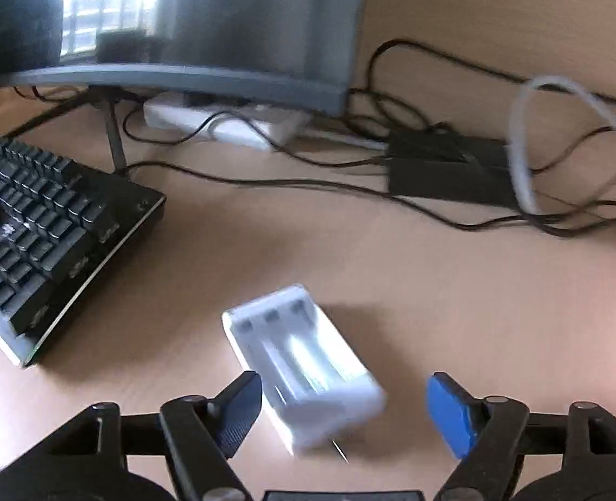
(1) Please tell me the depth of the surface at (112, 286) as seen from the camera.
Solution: 0.238m
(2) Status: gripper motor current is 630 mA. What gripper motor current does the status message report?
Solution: The status message reports a gripper motor current of 630 mA.
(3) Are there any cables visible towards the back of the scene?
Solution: Yes, there are.
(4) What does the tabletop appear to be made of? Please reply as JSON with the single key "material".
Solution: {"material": "wood or wood laminate"}
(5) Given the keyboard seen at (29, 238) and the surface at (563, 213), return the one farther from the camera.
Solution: The surface at (563, 213)
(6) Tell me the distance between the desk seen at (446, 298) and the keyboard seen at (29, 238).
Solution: 0.261m
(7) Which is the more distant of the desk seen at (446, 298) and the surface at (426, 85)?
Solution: The surface at (426, 85)
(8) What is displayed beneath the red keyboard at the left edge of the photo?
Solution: The keyboard at the left edge is black rather than red, and it rests on the desk surface.
